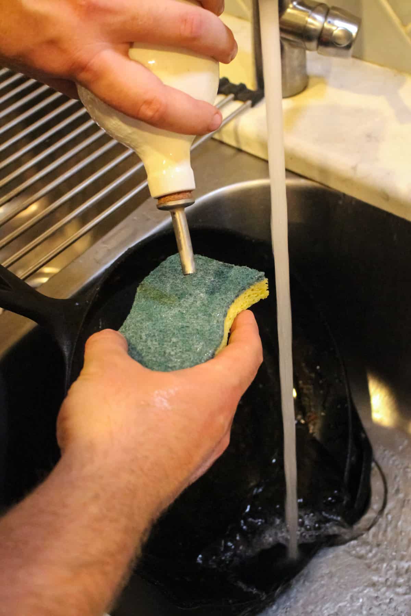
**Jaw opening for the wet sponge located at <188, 311> in centimetres? Digits only.**
7

**Camera distance of the metal spout located at <181, 227> in centimetres? Digits only.**
38

